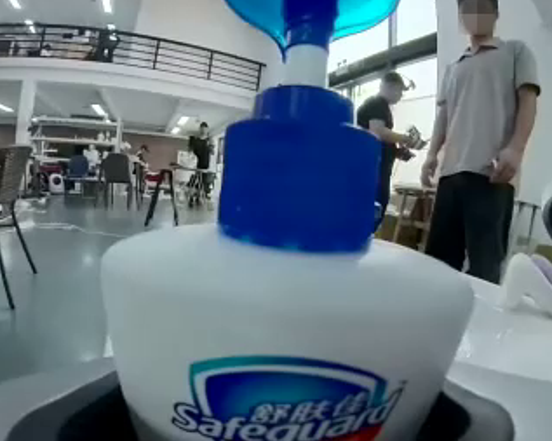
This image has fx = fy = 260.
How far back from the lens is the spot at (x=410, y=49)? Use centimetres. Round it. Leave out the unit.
288
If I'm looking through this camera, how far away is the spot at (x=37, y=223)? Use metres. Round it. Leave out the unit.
2.11
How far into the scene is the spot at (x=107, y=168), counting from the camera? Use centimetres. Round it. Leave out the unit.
337
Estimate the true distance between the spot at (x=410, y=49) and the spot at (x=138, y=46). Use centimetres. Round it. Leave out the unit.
540
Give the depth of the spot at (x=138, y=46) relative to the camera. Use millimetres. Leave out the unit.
4784
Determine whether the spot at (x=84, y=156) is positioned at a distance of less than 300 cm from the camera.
no
